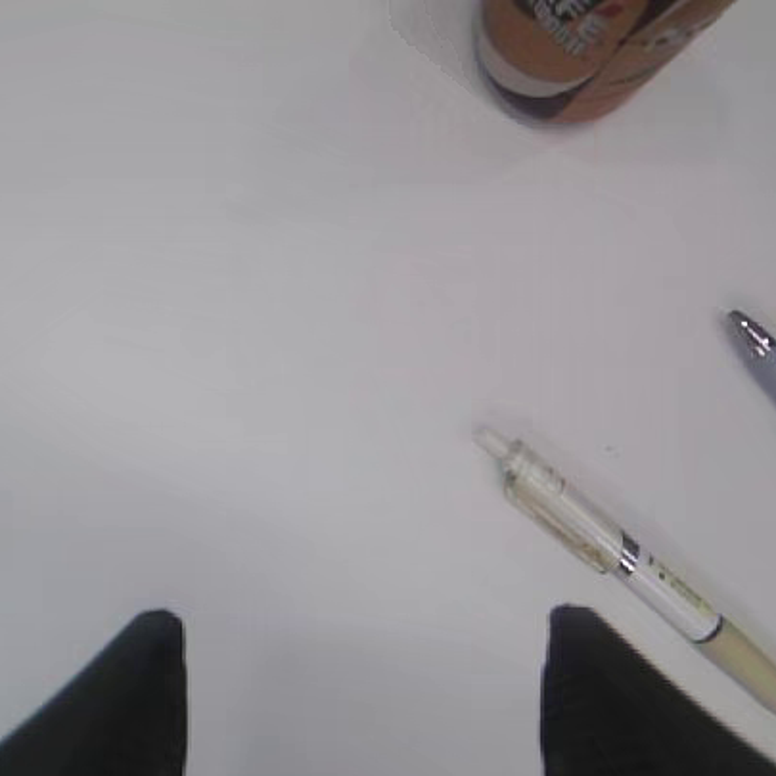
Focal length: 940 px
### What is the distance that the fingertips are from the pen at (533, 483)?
approx. 17.3 cm

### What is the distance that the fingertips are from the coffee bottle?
approx. 19.8 cm

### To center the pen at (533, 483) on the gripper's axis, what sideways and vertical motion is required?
right: 5.2 cm / down: 4.5 cm

